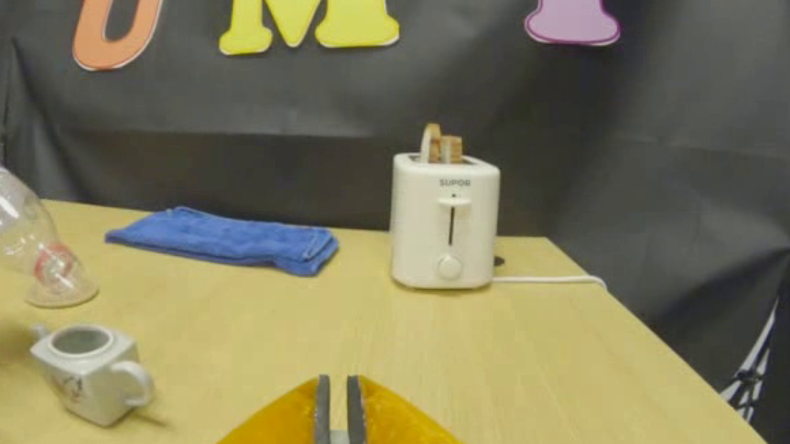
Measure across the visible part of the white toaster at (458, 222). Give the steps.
True size ≈ 12.4 cm
Edges: (390, 219), (496, 224)
Apparent size = √((496 − 390)² + (224 − 219)²) = 106 px
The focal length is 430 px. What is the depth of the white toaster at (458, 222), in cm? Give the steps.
Depth = focal length × true size ÷ apparent size = 430 × 12.4 ÷ 106 = 50.3 cm
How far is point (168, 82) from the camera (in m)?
0.806
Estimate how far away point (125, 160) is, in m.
0.845
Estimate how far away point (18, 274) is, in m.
0.444
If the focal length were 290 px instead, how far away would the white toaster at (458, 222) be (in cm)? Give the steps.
Depth = focal length × true size ÷ apparent size = 290 × 12.4 ÷ 106 = 33.9 cm
